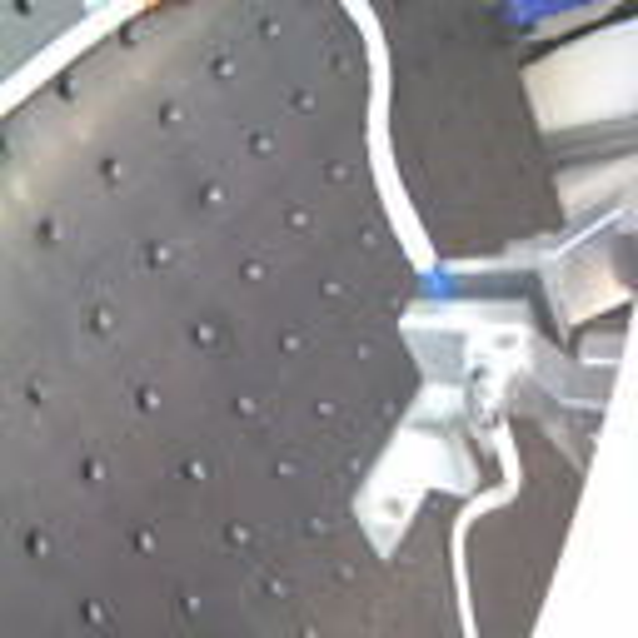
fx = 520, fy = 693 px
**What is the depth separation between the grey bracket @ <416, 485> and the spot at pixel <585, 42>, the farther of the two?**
About 69.4cm

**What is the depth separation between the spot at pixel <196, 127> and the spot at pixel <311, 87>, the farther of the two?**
About 2.9cm

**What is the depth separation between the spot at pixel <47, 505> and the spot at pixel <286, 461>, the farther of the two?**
About 5.2cm

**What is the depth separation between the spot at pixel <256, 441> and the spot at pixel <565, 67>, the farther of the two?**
About 78.1cm

